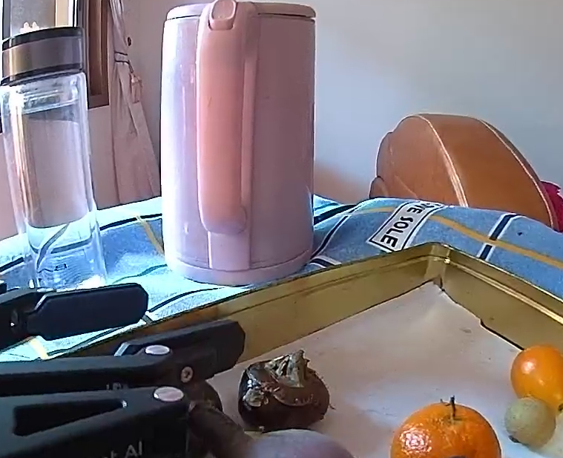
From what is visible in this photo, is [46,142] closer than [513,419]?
No

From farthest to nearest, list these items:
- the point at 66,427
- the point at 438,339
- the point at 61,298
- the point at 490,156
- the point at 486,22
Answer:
the point at 486,22
the point at 490,156
the point at 438,339
the point at 61,298
the point at 66,427

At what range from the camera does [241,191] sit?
1.001ft

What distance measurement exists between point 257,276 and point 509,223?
21.5 centimetres

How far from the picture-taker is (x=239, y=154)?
292 millimetres

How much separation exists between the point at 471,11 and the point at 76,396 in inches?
99.82

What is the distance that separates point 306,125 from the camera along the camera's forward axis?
37.3 centimetres

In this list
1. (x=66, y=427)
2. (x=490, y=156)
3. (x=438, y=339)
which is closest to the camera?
(x=66, y=427)

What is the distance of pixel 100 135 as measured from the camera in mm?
2101

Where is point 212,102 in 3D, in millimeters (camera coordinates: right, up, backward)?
(-42, 79, -270)

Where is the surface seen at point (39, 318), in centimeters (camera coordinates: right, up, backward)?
(-9.4, -2.9, -15.6)

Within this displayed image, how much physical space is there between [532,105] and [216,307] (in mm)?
2484

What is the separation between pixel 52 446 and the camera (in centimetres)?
7.0

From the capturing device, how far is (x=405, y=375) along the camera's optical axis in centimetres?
24.4

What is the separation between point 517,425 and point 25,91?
357mm

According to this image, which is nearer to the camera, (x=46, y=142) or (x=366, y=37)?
(x=46, y=142)

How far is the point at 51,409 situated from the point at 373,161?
243.6cm

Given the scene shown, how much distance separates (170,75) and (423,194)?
1.17 meters

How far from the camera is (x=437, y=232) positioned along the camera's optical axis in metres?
0.36

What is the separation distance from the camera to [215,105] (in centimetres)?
27.2

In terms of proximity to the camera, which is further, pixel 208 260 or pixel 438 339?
pixel 208 260

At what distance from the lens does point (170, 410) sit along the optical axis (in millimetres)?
92

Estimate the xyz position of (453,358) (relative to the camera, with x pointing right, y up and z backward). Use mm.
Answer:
(107, -77, -260)
